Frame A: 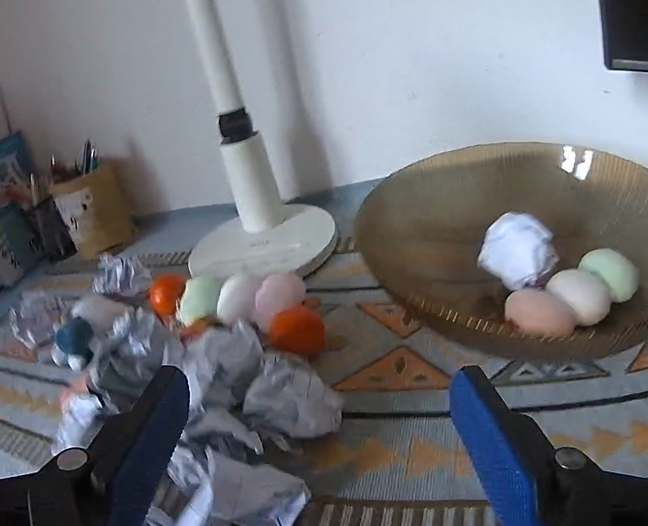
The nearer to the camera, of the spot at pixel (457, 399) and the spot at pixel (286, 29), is the spot at pixel (457, 399).
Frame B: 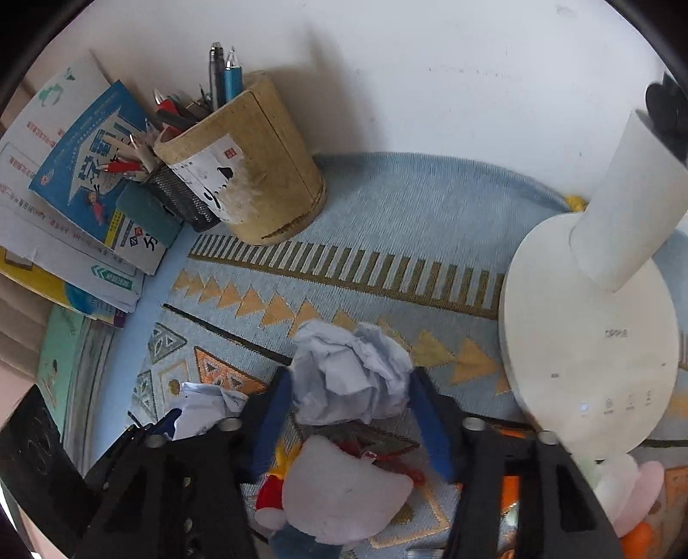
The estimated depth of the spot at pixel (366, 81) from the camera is twelve centimetres.
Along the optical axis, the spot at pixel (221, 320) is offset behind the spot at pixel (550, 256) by six centimetres.
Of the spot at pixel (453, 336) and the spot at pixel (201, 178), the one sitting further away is the spot at pixel (201, 178).
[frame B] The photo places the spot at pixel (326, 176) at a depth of sixteen centimetres.
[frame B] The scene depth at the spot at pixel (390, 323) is eleven centimetres.
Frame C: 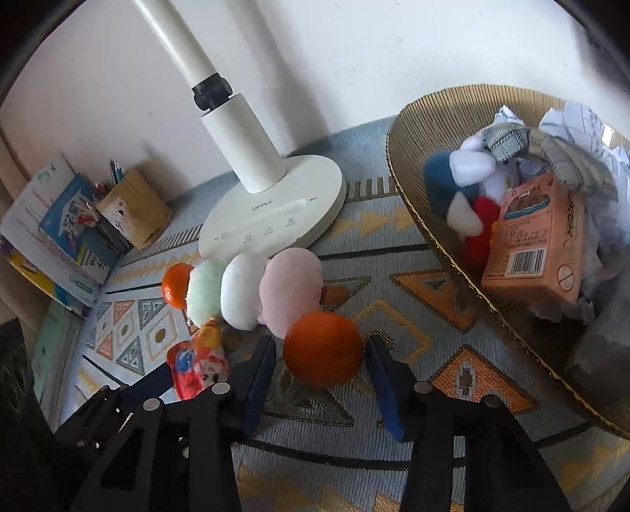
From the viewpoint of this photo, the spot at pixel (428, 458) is four centimetres away.
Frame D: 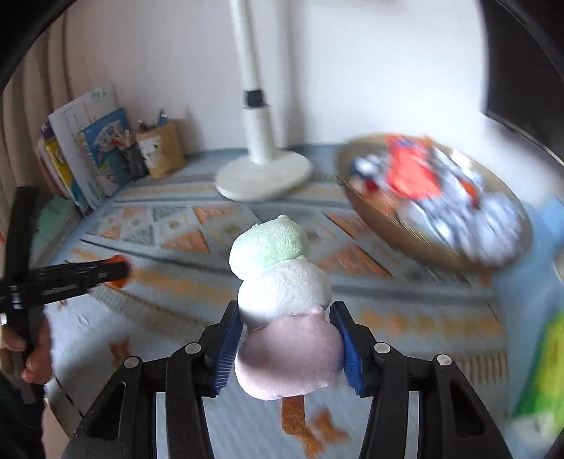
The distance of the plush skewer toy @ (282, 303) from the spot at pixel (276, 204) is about twenty centimetres.
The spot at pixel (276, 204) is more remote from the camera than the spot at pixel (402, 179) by eleven centimetres.
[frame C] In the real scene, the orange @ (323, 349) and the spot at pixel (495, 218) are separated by ten centimetres, point to point.
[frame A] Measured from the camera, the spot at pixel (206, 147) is fifty centimetres away.
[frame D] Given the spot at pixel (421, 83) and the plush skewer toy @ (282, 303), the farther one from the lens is the spot at pixel (421, 83).
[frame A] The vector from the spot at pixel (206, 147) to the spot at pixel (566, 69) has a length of forty-two centimetres.
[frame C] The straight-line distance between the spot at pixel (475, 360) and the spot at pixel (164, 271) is thirty-two centimetres.
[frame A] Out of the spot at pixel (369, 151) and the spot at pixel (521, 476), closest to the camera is the spot at pixel (521, 476).
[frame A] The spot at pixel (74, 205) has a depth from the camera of forty-nine centimetres.
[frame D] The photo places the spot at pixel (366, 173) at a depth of twenty-two centimetres.
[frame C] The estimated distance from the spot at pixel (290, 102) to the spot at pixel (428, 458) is thirty centimetres.
